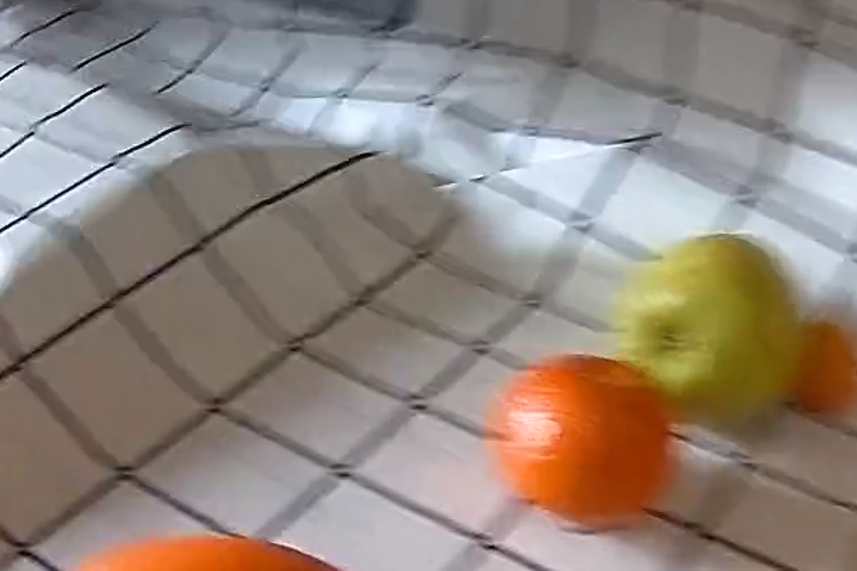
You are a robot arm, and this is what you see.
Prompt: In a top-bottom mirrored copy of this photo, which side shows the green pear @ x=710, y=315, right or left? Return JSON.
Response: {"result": "right"}

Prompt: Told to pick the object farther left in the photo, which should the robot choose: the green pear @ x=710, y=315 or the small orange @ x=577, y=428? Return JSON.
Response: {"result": "the small orange"}

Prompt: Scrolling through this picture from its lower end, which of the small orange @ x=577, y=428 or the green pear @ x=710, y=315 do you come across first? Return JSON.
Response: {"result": "the small orange"}

